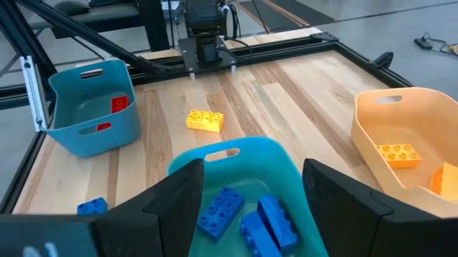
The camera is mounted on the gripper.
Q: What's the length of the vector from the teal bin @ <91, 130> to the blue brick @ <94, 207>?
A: About 124 millimetres, straight-line.
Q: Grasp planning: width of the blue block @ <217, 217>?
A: Maybe 34 millimetres.
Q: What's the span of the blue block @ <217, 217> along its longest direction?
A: Around 64 millimetres long.
